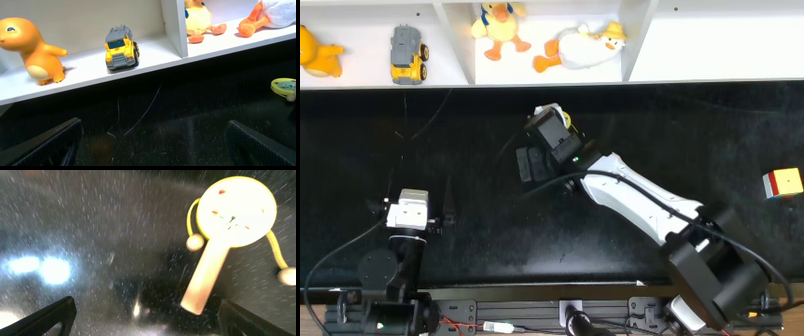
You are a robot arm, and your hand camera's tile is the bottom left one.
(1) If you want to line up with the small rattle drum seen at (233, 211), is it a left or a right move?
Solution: right
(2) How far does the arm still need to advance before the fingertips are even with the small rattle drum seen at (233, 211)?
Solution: approximately 3.4 cm
